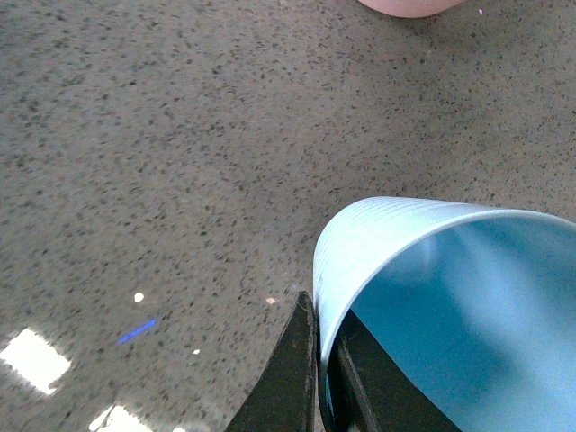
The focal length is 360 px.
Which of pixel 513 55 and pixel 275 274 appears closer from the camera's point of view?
pixel 275 274

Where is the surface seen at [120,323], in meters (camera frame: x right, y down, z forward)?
(-0.075, 0.046, 0.158)

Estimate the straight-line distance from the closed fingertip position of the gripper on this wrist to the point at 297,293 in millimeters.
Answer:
77

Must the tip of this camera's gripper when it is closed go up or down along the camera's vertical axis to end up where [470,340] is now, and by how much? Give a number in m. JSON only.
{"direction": "down", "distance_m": 0.022}

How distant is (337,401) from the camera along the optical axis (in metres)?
0.080

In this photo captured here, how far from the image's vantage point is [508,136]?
0.205 meters

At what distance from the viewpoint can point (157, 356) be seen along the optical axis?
16.2 centimetres

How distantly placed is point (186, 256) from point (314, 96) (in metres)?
0.100

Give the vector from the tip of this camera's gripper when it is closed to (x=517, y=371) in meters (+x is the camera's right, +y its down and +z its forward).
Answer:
(0.066, 0.026, 0.014)

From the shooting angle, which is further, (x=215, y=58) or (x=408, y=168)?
(x=408, y=168)

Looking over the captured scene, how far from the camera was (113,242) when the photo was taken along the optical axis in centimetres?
15.8

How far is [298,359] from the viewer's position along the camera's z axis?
71mm

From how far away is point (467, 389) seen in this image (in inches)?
4.75

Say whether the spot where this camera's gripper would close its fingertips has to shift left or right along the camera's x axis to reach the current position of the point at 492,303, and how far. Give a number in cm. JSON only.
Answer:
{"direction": "right", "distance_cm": 6.6}

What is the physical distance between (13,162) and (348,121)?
15.3 centimetres

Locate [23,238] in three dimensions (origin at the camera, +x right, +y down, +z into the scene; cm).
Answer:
(-11.2, 0.8, 15.0)

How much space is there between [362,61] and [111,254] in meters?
0.154

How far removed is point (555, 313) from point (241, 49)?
0.164 meters

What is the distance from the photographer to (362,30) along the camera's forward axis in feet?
0.608

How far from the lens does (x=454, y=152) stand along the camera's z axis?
197 mm

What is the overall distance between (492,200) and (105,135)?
0.204 m

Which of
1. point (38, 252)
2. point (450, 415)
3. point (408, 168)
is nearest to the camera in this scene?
point (450, 415)

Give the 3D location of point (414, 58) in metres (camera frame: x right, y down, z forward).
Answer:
(0.068, -0.088, 0.192)

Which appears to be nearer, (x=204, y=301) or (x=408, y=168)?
(x=204, y=301)

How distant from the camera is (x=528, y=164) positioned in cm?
20.8

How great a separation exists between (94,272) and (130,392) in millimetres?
56

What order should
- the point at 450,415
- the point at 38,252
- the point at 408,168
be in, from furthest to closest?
1. the point at 408,168
2. the point at 38,252
3. the point at 450,415
